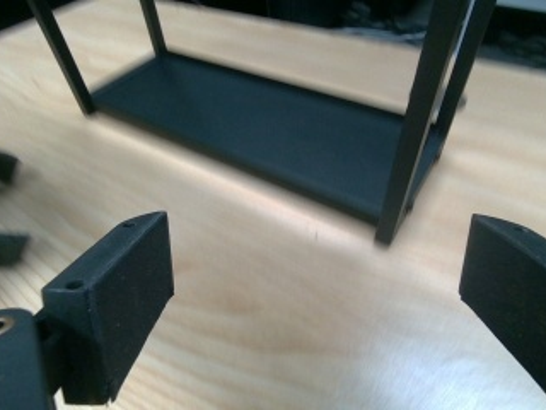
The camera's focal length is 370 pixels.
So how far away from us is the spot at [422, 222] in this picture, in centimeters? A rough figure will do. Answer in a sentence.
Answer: From where the picture was taken, the spot at [422, 222] is about 25 cm away.
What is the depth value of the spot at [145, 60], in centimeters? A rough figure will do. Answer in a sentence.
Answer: From where the picture was taken, the spot at [145, 60] is about 42 cm away.
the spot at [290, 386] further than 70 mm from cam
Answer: yes
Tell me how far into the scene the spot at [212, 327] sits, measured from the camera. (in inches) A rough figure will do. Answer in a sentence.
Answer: Seen from the camera, the spot at [212, 327] lies at a depth of 8 in.
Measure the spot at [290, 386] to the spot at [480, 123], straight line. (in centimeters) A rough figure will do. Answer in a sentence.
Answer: Going straight from the spot at [290, 386] to the spot at [480, 123] covers 28 cm.
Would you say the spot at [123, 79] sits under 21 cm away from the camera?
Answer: no
